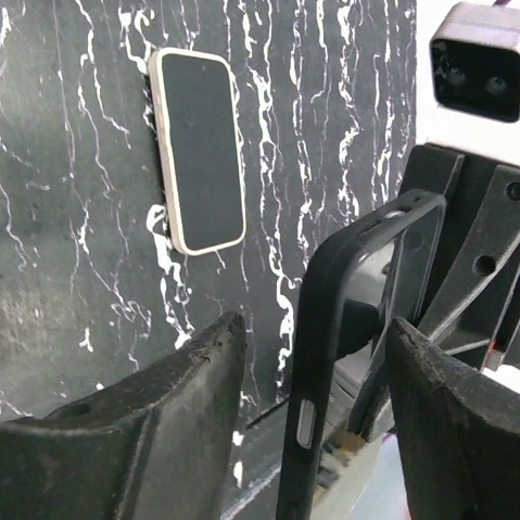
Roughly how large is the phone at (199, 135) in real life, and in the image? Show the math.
True span ~ 15.2 cm
Edge pixels: (188, 50), (214, 250)
Span in the image = sqrt((214 - 188)**2 + (250 - 50)**2) = 202 px
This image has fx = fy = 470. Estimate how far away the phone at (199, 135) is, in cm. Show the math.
Distance = focal length * true span / span in the image = 470 * 15.2 / 202 = 35.4 cm
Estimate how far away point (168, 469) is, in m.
0.077
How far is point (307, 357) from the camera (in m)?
0.121
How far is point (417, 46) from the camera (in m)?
0.747
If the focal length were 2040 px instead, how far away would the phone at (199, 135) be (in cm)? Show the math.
Distance = focal length * true span / span in the image = 2040 * 15.2 / 202 = 153.5 cm
